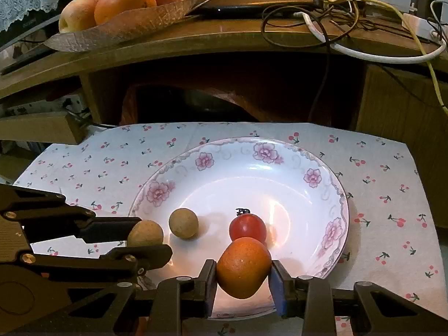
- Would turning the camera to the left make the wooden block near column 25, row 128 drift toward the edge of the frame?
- No.
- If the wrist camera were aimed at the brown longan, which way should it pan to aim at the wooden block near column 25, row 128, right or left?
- Left.
